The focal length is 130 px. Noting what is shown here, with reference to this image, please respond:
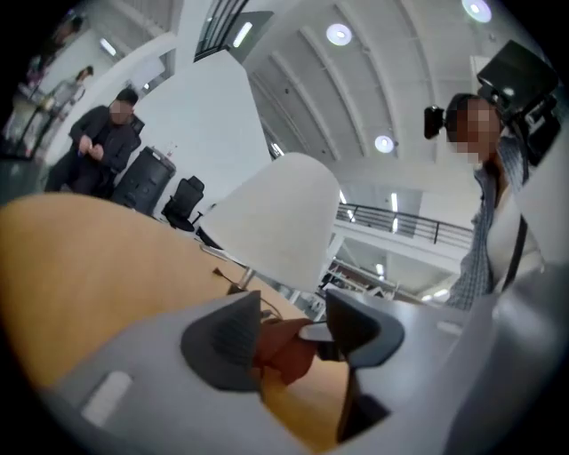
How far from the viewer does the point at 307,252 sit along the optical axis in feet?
0.539

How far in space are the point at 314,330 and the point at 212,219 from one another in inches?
9.06

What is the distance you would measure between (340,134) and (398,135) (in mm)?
1929

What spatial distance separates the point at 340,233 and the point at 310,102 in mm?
4323

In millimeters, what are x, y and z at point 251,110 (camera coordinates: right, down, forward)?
(-796, -2424, 2227)

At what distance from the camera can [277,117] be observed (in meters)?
4.487

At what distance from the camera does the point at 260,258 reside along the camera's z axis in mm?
138

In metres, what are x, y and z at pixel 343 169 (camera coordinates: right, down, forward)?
(2.097, -2.189, 4.709)

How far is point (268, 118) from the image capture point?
4.663m

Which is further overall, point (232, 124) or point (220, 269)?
point (232, 124)

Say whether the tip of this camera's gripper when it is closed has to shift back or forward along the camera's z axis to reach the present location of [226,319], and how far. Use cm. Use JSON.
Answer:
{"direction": "back", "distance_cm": 5.8}

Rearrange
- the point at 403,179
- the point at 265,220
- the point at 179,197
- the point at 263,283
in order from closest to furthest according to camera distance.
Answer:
the point at 265,220
the point at 263,283
the point at 179,197
the point at 403,179

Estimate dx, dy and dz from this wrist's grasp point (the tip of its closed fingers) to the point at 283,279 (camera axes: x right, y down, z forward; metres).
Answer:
(-0.015, 0.007, 0.033)

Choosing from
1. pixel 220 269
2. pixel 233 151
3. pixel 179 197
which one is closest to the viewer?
pixel 220 269

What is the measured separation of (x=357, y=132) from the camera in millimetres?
3482

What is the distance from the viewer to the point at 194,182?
1871 millimetres

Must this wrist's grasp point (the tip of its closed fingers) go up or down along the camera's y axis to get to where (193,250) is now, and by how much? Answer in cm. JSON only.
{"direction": "down", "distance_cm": 5.4}

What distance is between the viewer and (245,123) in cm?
225.2

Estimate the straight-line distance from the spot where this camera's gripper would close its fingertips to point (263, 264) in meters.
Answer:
0.046

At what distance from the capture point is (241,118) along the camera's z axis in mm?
2152

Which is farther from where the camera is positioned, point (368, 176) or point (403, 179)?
point (368, 176)

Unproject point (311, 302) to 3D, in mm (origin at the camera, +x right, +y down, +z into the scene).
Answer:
(547, 1870, 2964)

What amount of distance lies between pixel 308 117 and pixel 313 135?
2.376ft

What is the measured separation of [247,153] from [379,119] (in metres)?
3.884

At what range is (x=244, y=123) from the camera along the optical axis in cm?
224.6

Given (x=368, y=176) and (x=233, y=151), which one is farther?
(x=368, y=176)

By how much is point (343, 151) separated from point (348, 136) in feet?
2.203
